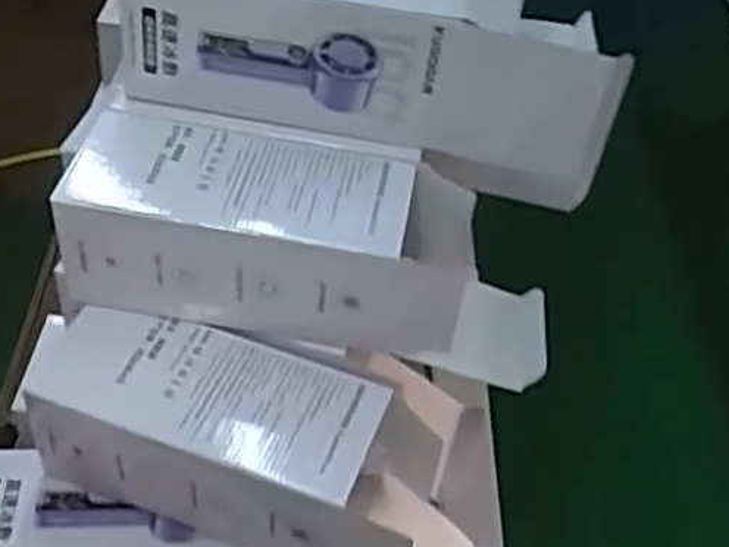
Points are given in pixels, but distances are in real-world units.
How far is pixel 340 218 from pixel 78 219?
122 millimetres

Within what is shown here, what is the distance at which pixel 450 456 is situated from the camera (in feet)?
1.845

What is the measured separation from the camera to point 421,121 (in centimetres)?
45.1

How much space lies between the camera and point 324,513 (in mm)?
411

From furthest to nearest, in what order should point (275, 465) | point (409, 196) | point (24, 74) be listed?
point (24, 74)
point (409, 196)
point (275, 465)

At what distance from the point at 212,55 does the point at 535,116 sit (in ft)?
0.511

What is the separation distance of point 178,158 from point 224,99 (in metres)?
0.040

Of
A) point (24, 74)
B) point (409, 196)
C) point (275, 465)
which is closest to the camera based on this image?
point (275, 465)

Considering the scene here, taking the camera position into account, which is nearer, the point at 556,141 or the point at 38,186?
the point at 556,141

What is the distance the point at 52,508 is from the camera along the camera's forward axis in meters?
0.469

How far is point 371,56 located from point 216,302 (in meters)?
0.138

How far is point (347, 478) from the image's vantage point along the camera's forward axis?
16.14 inches

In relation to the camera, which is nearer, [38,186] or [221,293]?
[221,293]

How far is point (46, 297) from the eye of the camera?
0.545m

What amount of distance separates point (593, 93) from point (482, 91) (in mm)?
48

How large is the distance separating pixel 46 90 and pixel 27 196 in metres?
0.200

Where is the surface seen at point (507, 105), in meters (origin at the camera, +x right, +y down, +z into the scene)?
(0.066, -0.077, 0.435)

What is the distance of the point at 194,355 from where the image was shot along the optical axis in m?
0.452

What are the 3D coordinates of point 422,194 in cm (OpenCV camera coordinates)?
(2.8, -3.9, 46.2)

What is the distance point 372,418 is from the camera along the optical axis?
0.434 m

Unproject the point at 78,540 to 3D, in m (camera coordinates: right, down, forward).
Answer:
(-0.141, 0.132, 0.459)

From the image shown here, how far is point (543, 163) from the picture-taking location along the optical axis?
456 mm
